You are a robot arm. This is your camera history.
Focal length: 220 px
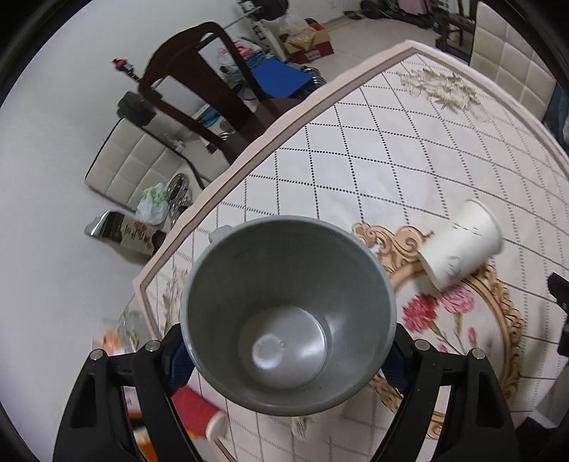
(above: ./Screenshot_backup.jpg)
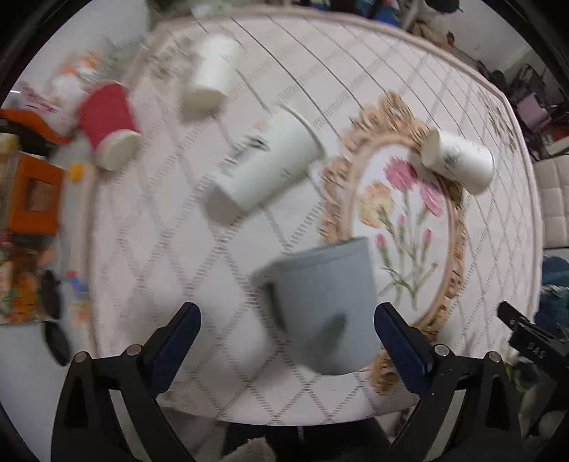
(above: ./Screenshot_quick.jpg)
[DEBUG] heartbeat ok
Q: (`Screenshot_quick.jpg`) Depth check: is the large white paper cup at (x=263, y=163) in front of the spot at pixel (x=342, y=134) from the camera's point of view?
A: yes
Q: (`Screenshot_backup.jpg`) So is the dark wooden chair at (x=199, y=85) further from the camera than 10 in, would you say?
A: yes
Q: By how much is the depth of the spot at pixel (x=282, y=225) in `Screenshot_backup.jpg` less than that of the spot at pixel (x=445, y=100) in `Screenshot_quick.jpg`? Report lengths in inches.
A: 5.6
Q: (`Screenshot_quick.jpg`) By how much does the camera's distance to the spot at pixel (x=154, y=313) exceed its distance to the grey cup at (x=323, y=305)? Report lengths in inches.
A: 2.1
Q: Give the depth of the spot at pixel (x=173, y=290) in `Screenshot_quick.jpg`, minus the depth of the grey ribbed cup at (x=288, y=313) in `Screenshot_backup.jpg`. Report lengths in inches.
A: 3.5
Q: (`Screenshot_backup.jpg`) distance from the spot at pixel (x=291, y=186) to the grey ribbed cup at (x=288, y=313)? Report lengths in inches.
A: 8.7
